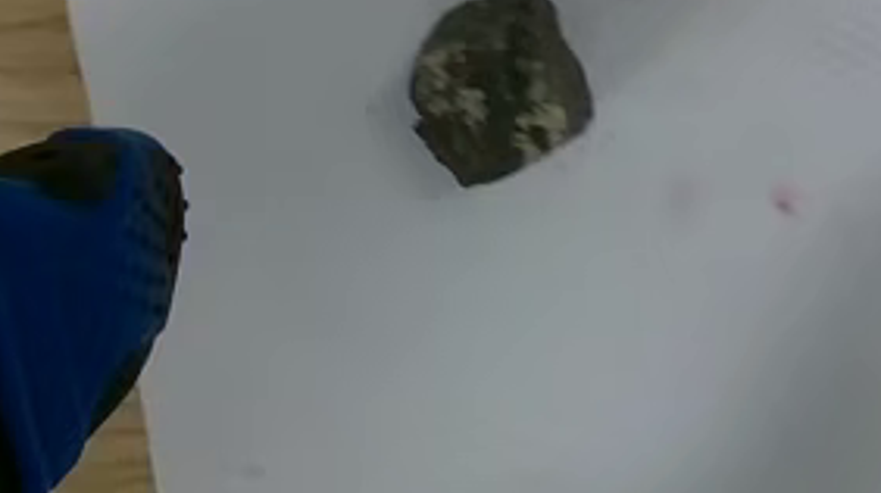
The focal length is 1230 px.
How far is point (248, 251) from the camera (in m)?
0.166
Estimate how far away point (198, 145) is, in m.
0.160
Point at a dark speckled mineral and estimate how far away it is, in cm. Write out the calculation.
Location: (498, 79)
Edge pixels: (457, 6), (527, 162)
Apparent size = √((527 - 457)² + (162 - 6)²) = 171 px
Physical size ≈ 2.0 cm
Depth = focal length × physical size / apparent size = 1230 × 2.0 / 171 = 14.4 cm
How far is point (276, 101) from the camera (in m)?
0.158
